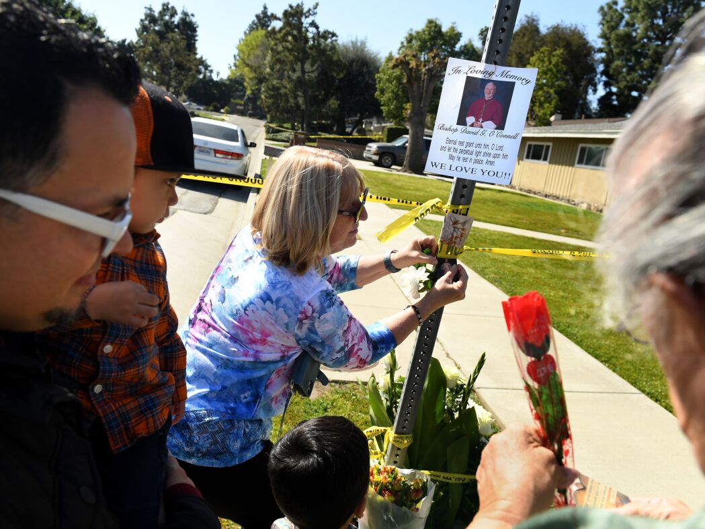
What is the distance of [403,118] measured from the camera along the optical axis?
45.3m

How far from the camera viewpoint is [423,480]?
2459 mm

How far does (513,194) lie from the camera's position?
77.2ft

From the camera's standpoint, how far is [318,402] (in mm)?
3945

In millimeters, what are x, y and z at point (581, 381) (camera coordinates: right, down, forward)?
(1980, 1013, 4757)

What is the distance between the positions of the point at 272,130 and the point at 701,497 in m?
48.6

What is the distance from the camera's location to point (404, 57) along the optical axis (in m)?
26.1

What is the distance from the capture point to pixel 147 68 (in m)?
60.4

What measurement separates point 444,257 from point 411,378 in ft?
1.97

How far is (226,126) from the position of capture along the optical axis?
14580 mm

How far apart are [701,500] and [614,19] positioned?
56327 mm

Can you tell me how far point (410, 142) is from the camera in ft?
86.5

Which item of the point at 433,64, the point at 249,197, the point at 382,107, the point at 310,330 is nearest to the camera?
the point at 310,330

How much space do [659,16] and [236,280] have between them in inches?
2234

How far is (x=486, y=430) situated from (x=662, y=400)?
2.61 m

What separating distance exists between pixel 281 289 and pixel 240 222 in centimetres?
776

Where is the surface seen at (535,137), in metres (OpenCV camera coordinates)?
(8.50, -5.88, 25.46)

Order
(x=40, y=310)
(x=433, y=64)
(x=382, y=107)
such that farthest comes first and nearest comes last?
(x=382, y=107) > (x=433, y=64) > (x=40, y=310)

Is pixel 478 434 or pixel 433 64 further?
pixel 433 64

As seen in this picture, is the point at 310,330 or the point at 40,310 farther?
the point at 310,330

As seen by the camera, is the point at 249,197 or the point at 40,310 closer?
the point at 40,310

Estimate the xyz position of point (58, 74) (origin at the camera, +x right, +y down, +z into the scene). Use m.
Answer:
(-0.48, -0.31, 0.91)

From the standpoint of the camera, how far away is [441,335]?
5394mm
